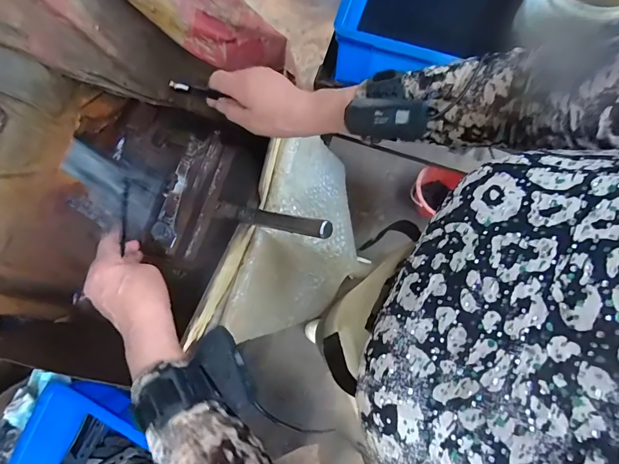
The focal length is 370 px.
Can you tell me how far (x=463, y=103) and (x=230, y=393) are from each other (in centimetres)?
32.7

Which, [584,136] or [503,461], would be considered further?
[584,136]

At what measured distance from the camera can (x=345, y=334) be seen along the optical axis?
0.489 m

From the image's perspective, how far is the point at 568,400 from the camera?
6.30 inches

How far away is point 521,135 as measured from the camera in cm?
33.0

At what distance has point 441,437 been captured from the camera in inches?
7.50

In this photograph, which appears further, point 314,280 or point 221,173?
point 314,280

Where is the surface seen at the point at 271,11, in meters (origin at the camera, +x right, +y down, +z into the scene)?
(-0.151, -0.867, 1.450)

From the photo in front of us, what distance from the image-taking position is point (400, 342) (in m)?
0.229

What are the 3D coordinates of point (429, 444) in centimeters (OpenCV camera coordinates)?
(6.3, 11.1, 19.4)

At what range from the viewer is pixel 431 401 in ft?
0.658

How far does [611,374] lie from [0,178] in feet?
1.664

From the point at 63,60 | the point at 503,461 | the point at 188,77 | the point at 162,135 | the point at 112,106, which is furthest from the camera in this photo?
the point at 162,135

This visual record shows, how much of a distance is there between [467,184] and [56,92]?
1.430ft

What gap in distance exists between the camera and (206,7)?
46.8 centimetres

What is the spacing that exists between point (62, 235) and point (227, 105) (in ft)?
0.997

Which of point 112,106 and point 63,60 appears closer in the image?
point 63,60

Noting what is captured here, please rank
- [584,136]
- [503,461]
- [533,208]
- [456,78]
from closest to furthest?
[503,461], [533,208], [584,136], [456,78]

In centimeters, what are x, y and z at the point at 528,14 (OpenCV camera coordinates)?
(39.9, -39.5, 67.2)

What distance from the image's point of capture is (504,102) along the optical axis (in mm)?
322

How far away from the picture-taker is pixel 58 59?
1.300 ft

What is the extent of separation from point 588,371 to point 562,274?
5.0 cm

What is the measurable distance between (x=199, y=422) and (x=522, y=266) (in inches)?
10.16
